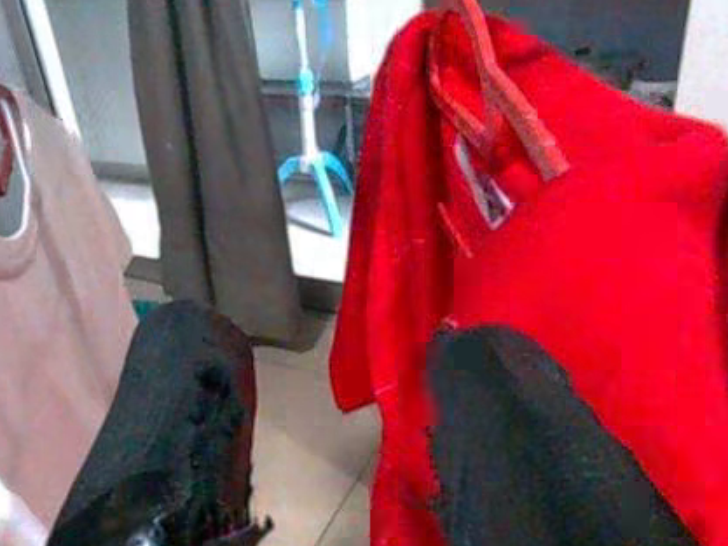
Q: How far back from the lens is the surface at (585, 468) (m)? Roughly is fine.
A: Estimated at 0.07 m.
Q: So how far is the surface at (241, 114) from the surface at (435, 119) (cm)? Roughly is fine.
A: It comes to 93 cm.
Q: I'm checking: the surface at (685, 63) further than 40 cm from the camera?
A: yes
